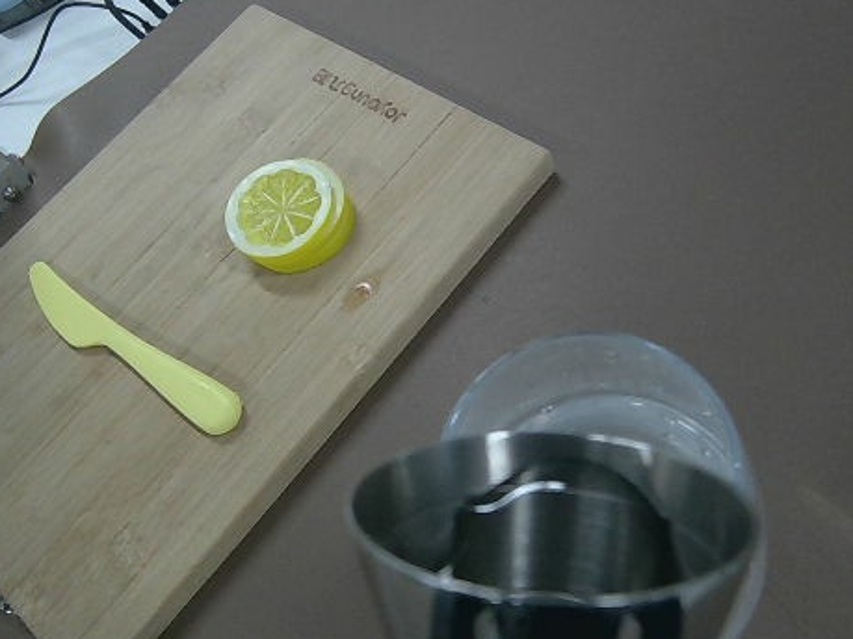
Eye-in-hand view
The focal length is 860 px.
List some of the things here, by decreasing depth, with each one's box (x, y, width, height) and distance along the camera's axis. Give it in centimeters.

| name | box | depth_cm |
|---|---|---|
| lemon slice | [225, 158, 130, 115] | 43.3 |
| yellow knife | [30, 262, 212, 173] | 40.6 |

